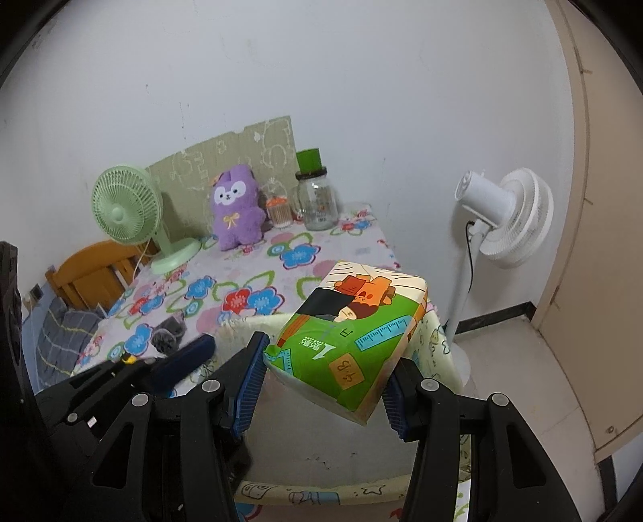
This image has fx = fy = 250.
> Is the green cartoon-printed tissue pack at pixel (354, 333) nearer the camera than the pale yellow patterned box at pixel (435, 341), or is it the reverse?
Should be the green cartoon-printed tissue pack.
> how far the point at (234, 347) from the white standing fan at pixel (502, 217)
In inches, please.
Best guess: 25.4 in.
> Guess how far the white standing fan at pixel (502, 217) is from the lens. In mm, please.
Somewhere near 491 mm.
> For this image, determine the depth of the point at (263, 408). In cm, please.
The depth is 23.6 cm.
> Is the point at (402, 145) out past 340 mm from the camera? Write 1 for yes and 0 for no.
1
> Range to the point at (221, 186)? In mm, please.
It's roughly 581 mm from the lens.
